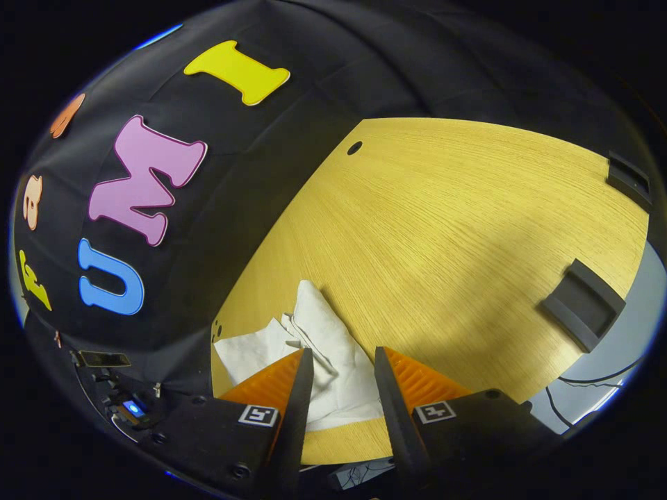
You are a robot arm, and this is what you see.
Taking depth into account, what's the distance between the spot at <256, 295> and the spot at <319, 271>? (Unit: centimeters) A rough figure will do.
29cm
What depth would a depth sensor at the camera report for the spot at <460, 346>? (Unit: centimeters) A rough figure will do.
17cm
Judge whether the spot at <187, 189> lies more than 100cm away from the camera. Yes or no?
No
In this image, is the spot at <256, 295> over 100cm away from the camera? Yes or no?
No
Could you figure out which of the spot at <375, 106> and the spot at <197, 332> is farther away?
The spot at <197, 332>
What depth does the camera see the spot at <426, 278> at? (Unit: centimeters) A rough figure will do.
24cm
What is the distance between the camera and the spot at <319, 271>? (Unit: centimeters) A rough figure will do.
42cm
